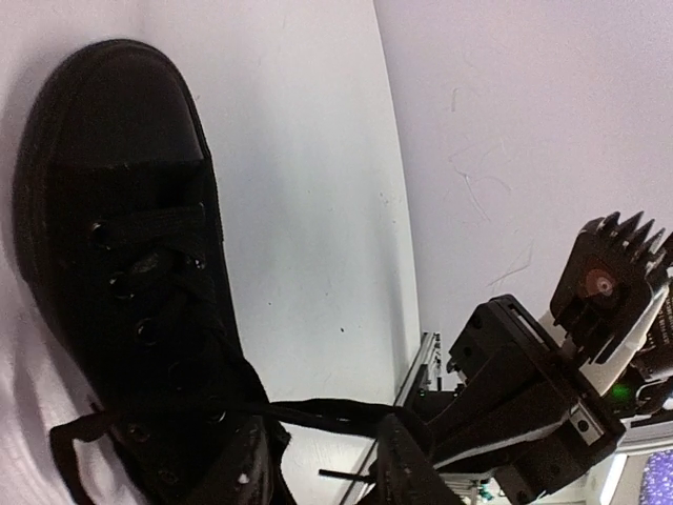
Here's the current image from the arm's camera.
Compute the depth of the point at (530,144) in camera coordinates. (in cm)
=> About 54.9cm.
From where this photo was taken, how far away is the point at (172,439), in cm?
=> That's 9.9cm.
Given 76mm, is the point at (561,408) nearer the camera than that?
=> no
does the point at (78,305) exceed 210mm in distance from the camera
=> no
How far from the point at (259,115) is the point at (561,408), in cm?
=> Estimated: 24.7cm.
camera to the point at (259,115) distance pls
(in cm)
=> 23.8cm.
